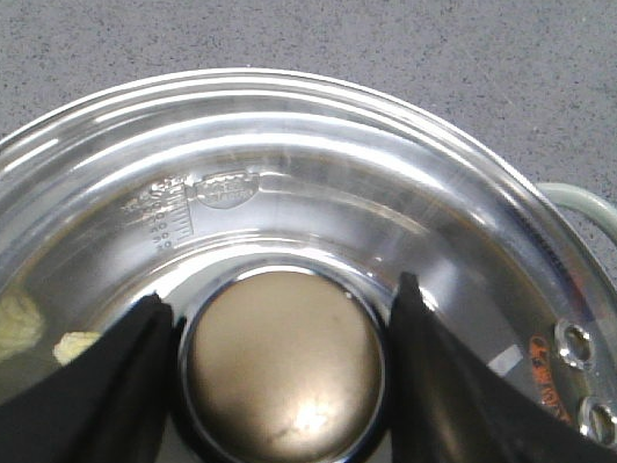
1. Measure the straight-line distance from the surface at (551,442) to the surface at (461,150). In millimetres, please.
roughly 160 millimetres
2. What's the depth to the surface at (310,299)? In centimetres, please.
roughly 11.4 centimetres
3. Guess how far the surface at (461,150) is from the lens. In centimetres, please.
roughly 22.0 centimetres
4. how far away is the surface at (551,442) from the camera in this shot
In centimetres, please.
roughly 7.4 centimetres
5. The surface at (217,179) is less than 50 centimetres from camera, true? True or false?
true
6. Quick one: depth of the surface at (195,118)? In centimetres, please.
roughly 21.4 centimetres
